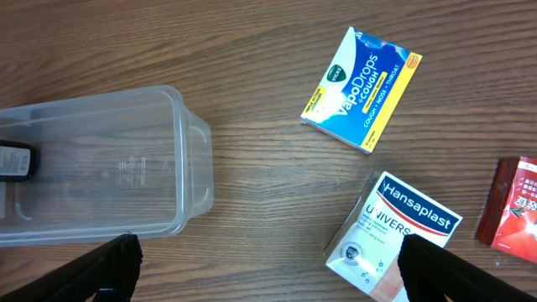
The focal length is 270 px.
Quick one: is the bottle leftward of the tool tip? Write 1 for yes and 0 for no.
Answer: 1
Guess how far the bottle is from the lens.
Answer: 355 mm.
